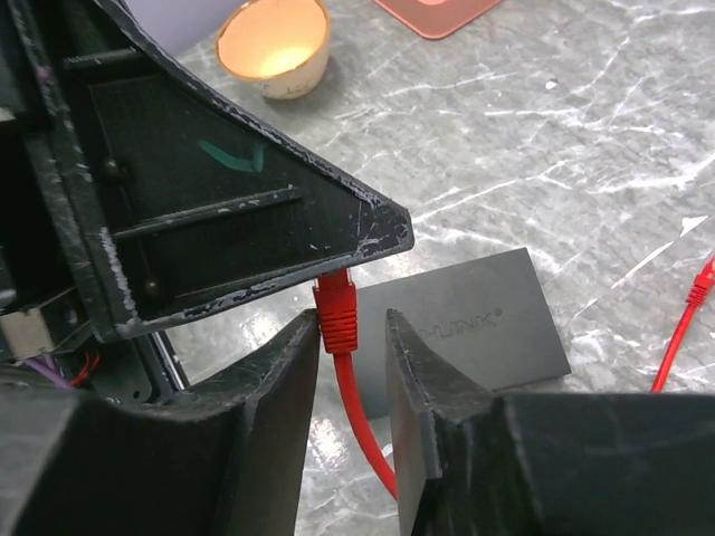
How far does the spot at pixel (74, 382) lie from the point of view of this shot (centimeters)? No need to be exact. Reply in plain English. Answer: In this image, the depth of the spot at pixel (74, 382) is roughly 38 centimeters.
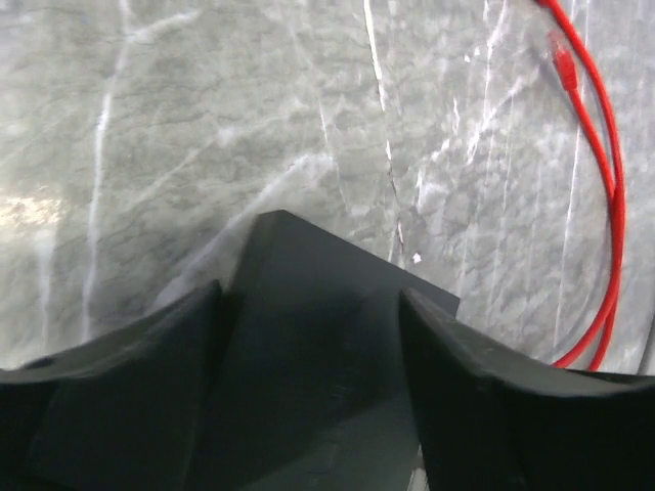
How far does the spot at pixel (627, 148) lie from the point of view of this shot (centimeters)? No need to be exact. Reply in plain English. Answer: In this image, the depth of the spot at pixel (627, 148) is roughly 33 centimeters.
